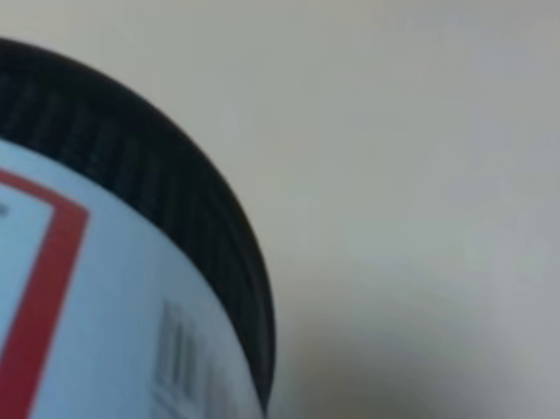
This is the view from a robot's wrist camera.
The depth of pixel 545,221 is 310 mm.
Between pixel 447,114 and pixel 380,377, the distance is 71 mm.
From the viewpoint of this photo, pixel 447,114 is 309 mm away.
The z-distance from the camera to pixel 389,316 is 309 mm.
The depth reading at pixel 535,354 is 311 mm.
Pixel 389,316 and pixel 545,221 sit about 47 mm from each other.
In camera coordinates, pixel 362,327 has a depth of 309 mm.
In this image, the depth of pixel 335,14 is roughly 307 mm.
